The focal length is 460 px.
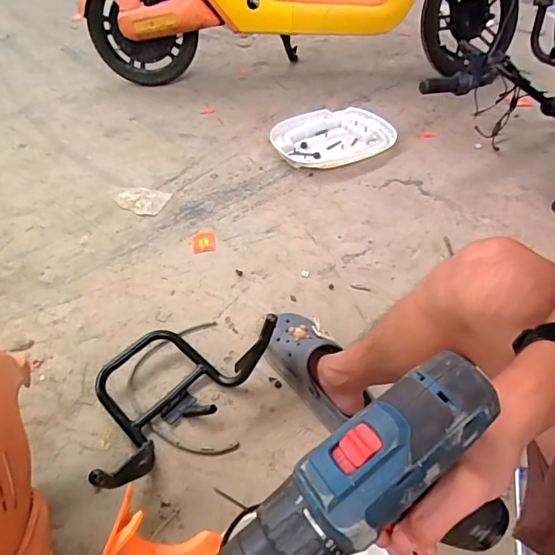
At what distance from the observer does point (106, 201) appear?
118.2 centimetres

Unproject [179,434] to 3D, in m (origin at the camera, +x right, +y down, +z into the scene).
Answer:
(-0.157, 0.253, 0.741)

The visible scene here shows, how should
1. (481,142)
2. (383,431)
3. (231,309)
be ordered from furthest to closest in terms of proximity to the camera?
(481,142), (231,309), (383,431)

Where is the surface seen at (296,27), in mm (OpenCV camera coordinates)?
(61, -813, 1493)

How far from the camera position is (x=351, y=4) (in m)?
1.448

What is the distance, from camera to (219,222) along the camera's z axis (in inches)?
44.05

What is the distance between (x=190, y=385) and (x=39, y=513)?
330mm

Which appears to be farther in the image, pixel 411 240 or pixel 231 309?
pixel 411 240

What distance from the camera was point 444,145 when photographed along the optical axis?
1.333 metres

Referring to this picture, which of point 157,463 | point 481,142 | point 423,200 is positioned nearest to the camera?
point 157,463

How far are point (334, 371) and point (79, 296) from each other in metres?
0.576

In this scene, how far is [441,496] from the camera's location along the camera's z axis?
0.814 feet

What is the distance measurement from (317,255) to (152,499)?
0.581 metres

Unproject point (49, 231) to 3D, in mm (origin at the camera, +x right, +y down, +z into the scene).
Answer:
(-551, -112, 1110)

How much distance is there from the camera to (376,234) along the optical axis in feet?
3.499

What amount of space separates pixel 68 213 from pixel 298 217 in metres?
0.575

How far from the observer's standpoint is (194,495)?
26.74 inches

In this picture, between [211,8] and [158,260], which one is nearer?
[158,260]

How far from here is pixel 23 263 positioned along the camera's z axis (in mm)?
1042

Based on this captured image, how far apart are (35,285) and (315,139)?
842 millimetres

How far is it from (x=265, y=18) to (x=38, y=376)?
4.109 feet

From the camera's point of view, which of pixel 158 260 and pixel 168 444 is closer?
pixel 168 444

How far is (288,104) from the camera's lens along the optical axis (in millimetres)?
1526
